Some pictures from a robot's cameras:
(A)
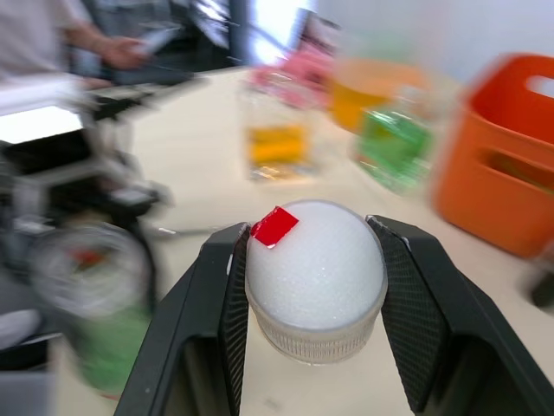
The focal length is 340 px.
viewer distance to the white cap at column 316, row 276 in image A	0.081 m.
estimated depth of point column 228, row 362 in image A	0.061 m.
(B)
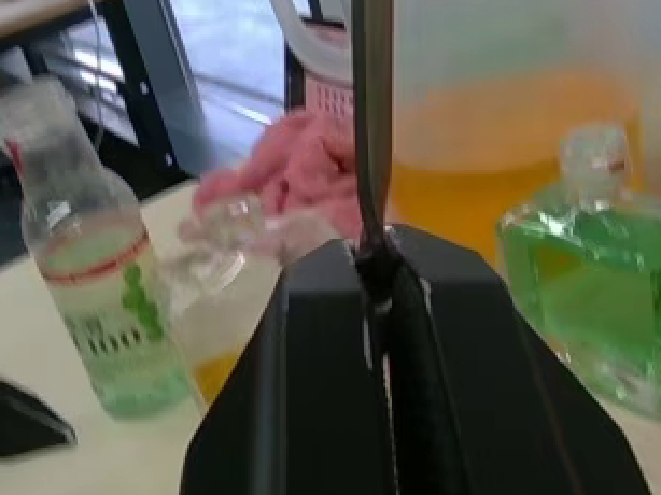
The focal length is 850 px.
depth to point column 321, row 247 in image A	0.085 m.
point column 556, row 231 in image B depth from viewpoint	0.407 m.
